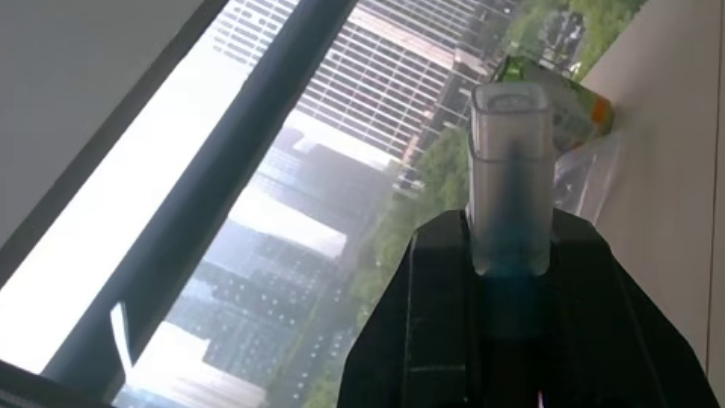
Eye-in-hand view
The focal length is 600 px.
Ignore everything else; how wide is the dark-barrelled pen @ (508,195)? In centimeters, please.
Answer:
I'd say 1.1 centimeters.
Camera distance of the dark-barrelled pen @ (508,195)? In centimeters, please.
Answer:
The camera is 7.4 centimeters from the dark-barrelled pen @ (508,195).
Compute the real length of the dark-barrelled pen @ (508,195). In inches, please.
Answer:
I'd guess 1.0 inches.
